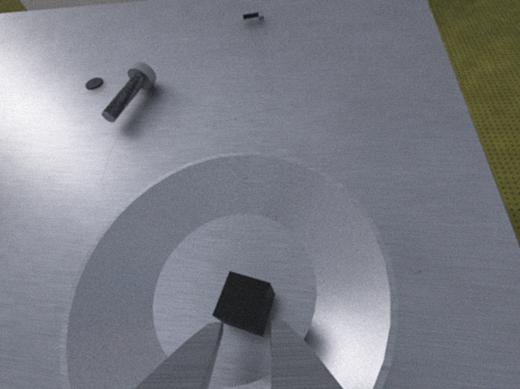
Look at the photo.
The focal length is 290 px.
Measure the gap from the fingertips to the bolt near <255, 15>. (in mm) Approx. 329 millimeters.
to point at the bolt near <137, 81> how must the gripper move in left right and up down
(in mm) 112 millimeters left, then 144 millimeters up.
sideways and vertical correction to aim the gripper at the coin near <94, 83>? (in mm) 169 millimeters left, then 152 millimeters up.
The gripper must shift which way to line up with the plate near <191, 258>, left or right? Left.
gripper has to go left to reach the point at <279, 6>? No.
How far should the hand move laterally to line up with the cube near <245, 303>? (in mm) 2 millimeters left.
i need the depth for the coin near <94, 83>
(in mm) Approx. 296 millimeters.
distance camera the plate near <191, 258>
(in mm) Approx. 171 millimeters.
